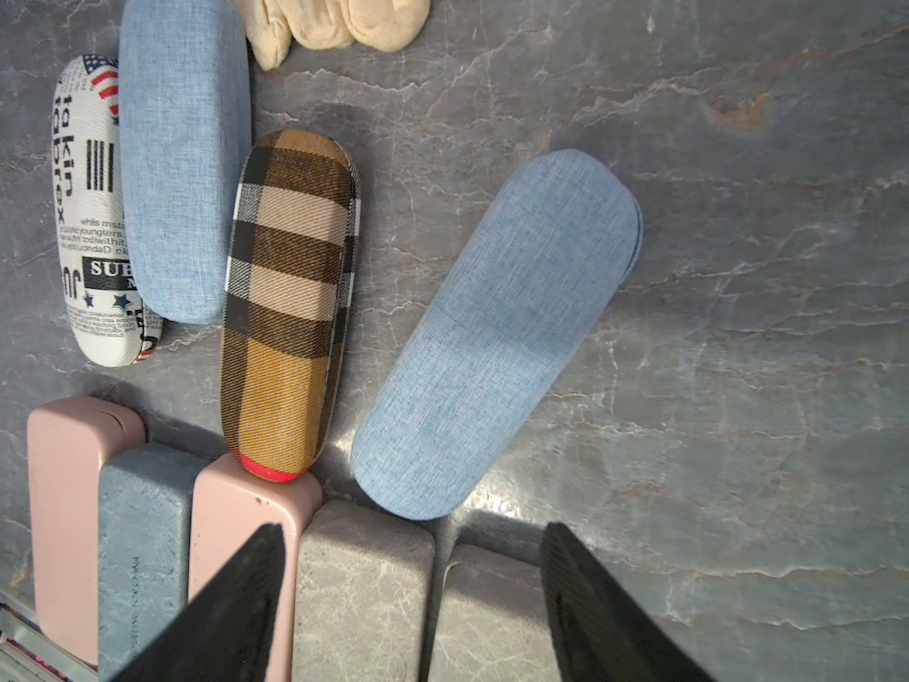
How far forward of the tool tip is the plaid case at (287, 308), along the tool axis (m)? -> 0.092
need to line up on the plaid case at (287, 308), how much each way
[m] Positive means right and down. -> (-0.054, -0.021)
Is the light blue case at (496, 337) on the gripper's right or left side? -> right
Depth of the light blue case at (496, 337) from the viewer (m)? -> 0.153
